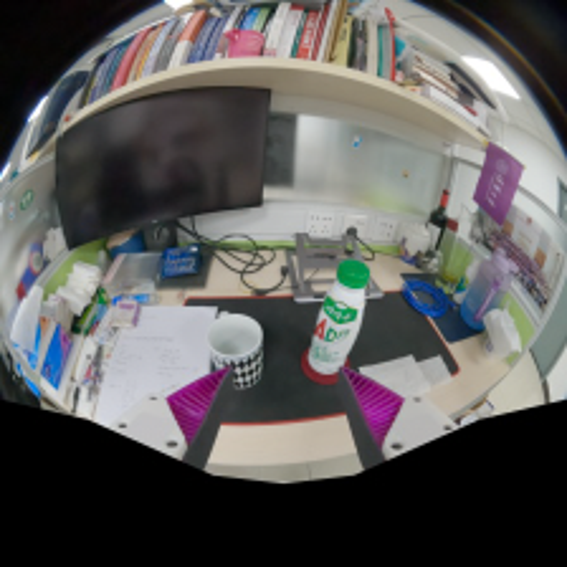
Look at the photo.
<question>If the cup rolls and bumps the white bottle at pixel (340, 320), does the white bottle at pixel (340, 320) get pushed right or left as the camera sees it?</question>
<answer>Right</answer>
<question>If someone who confuses left with right were asked to point at the object on the left here, which would they point at, the white bottle at pixel (340, 320) or the cup?</question>
<answer>The white bottle</answer>
<question>If paint floods the photo upward from the bottom, does the monitor stay clear of it longer than the cup?</question>
<answer>Yes</answer>
